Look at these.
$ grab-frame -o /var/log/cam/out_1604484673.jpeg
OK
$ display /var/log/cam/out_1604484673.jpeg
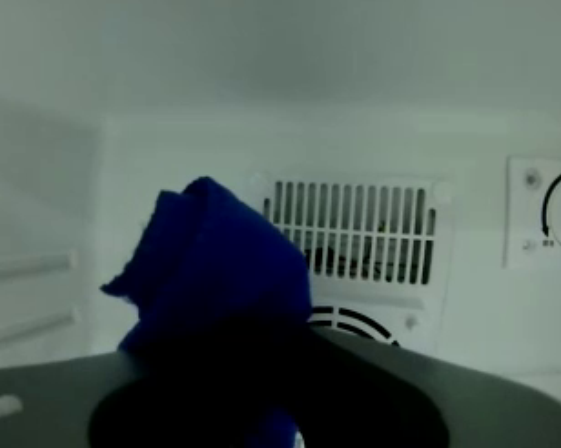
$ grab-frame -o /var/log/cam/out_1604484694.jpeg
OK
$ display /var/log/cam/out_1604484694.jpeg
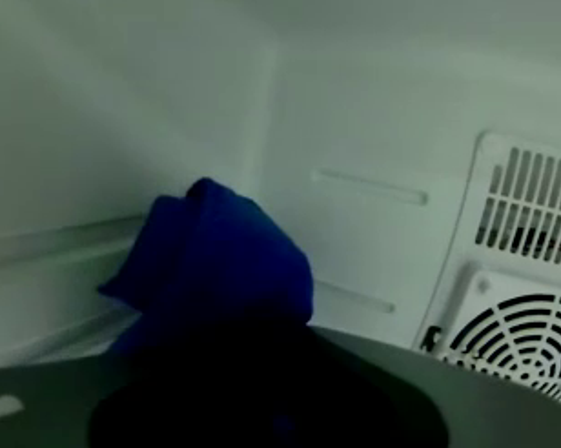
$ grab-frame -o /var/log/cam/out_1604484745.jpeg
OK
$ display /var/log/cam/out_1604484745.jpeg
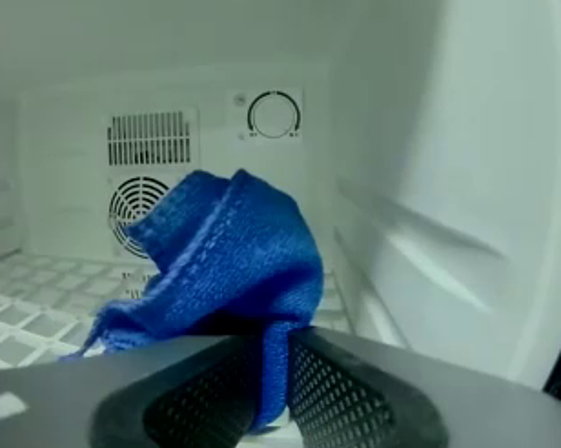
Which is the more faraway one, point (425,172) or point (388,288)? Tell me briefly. From the camera's viewpoint, the farther of point (425,172) and point (388,288) is point (388,288).
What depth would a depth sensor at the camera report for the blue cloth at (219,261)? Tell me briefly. The depth of the blue cloth at (219,261) is 3.6 inches.
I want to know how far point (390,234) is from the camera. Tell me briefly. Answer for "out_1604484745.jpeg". From the lens, point (390,234) is about 4.1 inches away.
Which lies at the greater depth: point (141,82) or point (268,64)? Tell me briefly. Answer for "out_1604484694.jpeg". Ranking point (141,82) and point (268,64) by depth, the farther comes out as point (268,64).
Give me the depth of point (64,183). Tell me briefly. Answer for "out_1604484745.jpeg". Point (64,183) lies at roughly 9.7 inches from the camera.
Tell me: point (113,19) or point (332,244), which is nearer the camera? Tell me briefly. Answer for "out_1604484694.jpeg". Point (113,19) and point (332,244) differ in depth, and the closer of them is point (113,19).
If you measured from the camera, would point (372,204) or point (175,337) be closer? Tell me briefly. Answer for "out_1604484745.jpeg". Of point (372,204) and point (175,337), the one in front from the camera's view is point (175,337).
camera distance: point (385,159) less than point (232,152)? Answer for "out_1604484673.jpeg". yes
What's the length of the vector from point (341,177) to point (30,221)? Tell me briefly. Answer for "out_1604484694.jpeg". distance from point (341,177) to point (30,221) is roughly 5.0 inches
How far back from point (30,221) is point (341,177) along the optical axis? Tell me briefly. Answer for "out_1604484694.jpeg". Depth-wise, point (341,177) exceeds point (30,221) by 2.6 inches.
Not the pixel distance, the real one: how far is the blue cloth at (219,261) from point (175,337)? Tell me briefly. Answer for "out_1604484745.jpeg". Measured point to point, the blue cloth at (219,261) and point (175,337) are 1.2 inches apart.
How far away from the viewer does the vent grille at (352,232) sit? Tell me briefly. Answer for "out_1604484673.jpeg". The vent grille at (352,232) sits 5.2 inches from the camera.
